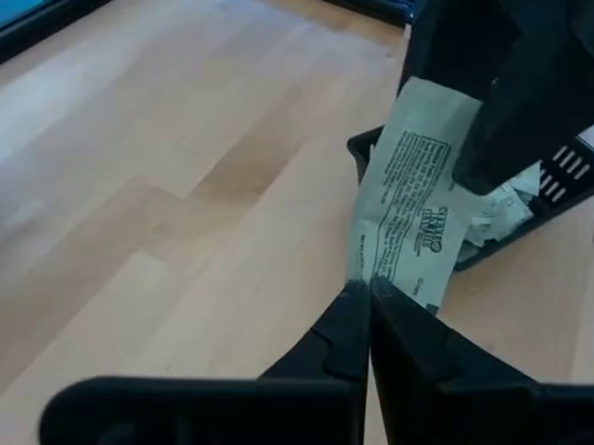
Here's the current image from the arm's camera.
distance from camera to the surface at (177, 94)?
0.374 m

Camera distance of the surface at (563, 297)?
0.262 m

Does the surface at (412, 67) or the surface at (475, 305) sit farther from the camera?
the surface at (475, 305)

